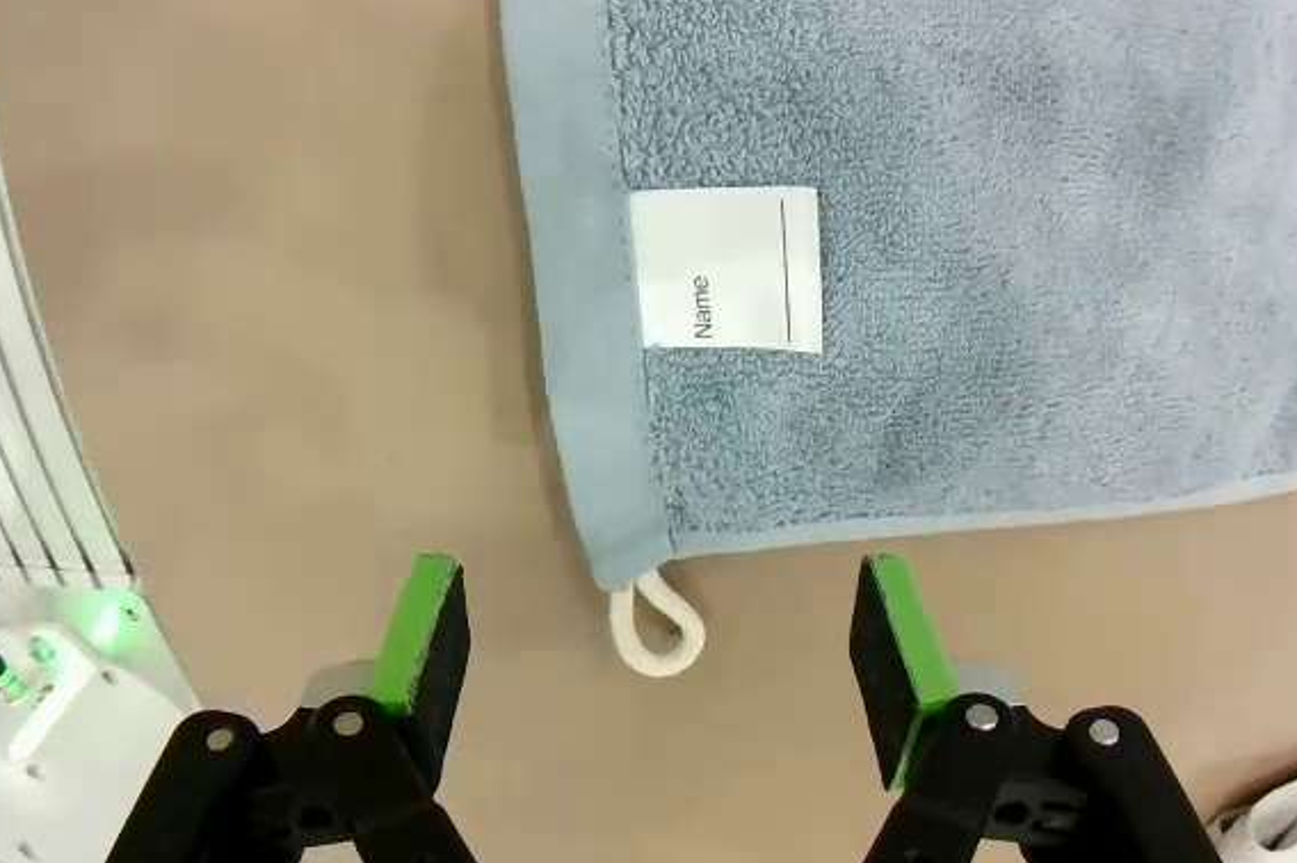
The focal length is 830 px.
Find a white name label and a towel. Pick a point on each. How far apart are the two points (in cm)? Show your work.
White name label: pixel (727, 268), depth ≈ 15.1 cm
Towel: pixel (996, 110), depth ≈ 13.6 cm
Difference in the image plane ≈ 5.7 cm
Depth difference = 15.1 - 13.6 = 1.5 cm
Straight-line distance = √(difference in the image plane² + depth difference²) = √(5.7² + 1.5²) = 5.9 cm
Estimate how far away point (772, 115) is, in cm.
13.8
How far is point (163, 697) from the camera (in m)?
0.391
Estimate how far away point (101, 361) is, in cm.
16.1
